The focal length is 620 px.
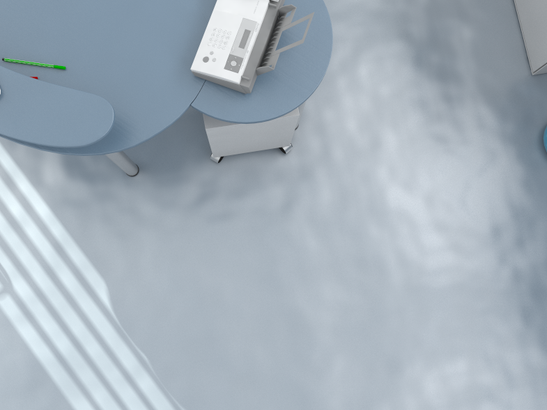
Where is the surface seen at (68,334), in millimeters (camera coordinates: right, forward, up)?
(-894, 2746, -566)

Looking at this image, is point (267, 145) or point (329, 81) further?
point (329, 81)

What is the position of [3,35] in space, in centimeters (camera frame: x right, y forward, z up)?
(-91, 212, 57)

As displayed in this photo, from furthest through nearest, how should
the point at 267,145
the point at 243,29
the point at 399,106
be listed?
the point at 399,106 > the point at 267,145 > the point at 243,29

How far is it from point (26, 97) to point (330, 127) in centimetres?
141

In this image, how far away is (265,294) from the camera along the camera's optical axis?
2.80m

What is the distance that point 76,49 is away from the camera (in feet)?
6.96

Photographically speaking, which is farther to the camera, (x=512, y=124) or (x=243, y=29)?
(x=512, y=124)

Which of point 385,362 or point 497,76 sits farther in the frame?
point 497,76

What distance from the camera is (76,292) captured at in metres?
2.77

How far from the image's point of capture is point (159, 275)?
2.79m

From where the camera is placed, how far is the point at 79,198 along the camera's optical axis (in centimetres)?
282

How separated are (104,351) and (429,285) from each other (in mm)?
1485

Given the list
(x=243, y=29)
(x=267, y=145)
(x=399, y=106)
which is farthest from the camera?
(x=399, y=106)

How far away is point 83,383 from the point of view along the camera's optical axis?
2.72 m

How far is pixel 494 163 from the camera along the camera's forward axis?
292 cm

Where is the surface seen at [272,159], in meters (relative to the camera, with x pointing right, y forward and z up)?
(0.00, 2.88, 0.21)

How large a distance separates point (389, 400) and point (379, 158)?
111 centimetres

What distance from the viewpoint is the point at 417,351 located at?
9.18 ft

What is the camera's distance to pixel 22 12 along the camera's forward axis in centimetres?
213

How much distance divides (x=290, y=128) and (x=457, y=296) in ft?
3.70

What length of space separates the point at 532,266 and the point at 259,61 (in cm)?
168

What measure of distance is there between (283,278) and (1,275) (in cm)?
124
